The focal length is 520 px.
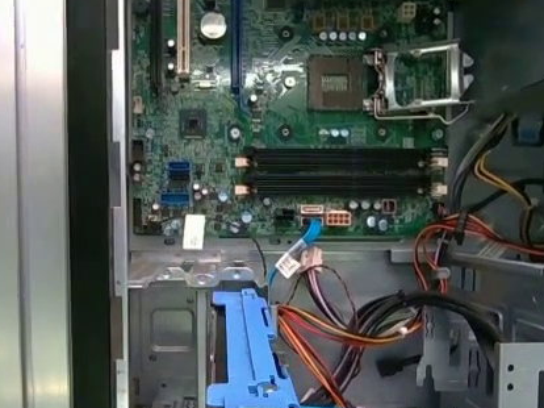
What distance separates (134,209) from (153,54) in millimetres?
120

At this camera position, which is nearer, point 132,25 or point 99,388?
point 99,388

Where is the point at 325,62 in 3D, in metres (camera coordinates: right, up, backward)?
(0.040, 0.109, -0.417)

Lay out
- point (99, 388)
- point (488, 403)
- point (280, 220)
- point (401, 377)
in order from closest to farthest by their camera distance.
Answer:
point (99, 388), point (488, 403), point (280, 220), point (401, 377)

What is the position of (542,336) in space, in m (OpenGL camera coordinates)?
(0.148, -0.073, -0.296)

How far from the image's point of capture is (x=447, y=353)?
1.247 ft

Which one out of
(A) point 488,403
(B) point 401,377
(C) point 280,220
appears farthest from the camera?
(B) point 401,377

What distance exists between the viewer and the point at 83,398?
242mm

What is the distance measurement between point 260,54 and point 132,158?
0.128 meters

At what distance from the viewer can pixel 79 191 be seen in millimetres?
245

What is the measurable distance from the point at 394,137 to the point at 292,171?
0.085 meters

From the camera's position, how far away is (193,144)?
1.335 ft

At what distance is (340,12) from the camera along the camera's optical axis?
42.1 centimetres

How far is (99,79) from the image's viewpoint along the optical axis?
0.809 ft

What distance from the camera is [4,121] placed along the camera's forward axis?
1.350ft

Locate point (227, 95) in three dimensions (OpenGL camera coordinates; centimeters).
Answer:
(-3.5, 8.4, -41.1)

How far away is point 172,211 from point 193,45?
0.129m

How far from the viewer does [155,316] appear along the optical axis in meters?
0.415

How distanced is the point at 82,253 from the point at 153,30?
0.731 feet

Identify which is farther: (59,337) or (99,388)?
(59,337)

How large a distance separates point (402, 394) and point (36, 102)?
38.9cm

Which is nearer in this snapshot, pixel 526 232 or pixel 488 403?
pixel 488 403

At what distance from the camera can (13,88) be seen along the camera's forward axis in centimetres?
41.3
